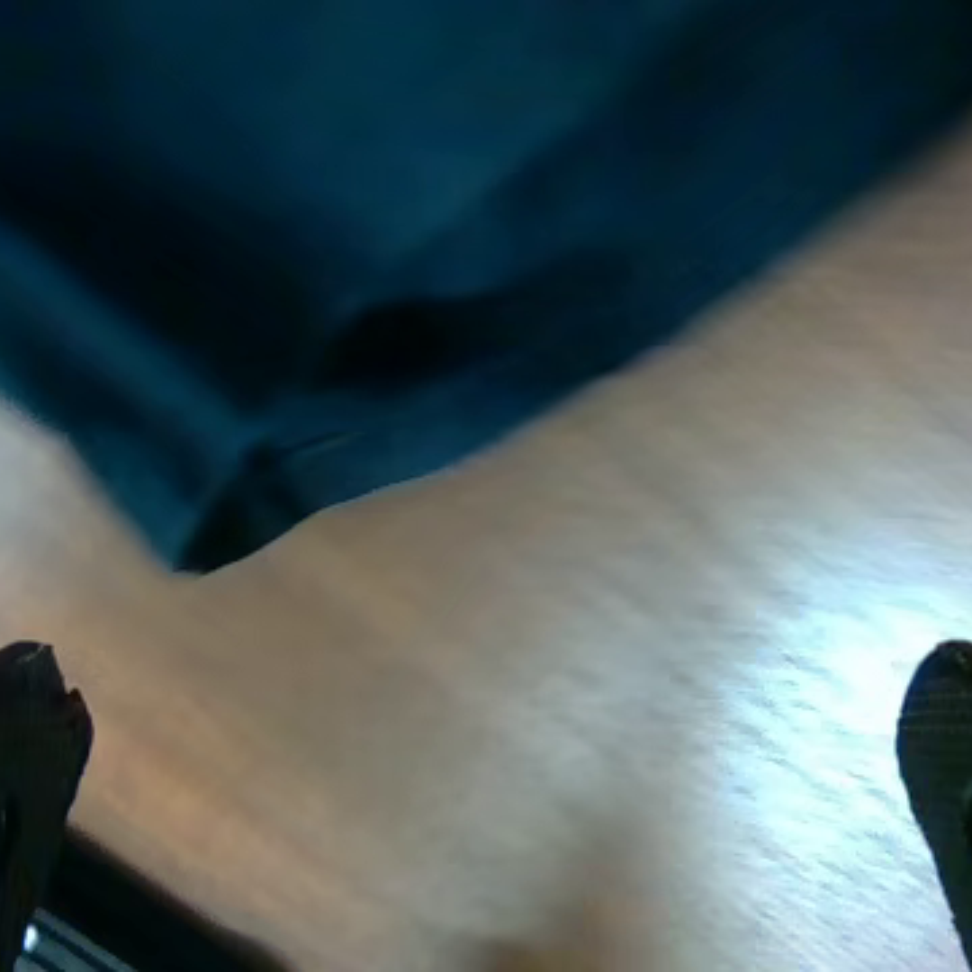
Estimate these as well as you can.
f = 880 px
How far should I advance the hand so its fingertips are level with the shorts near (257,301)? I need it in mm. Approx. 85 millimetres.
Estimate how far the shorts near (257,301) sits to the left or right of the gripper tips. I need it in mm. Left by 42 millimetres.
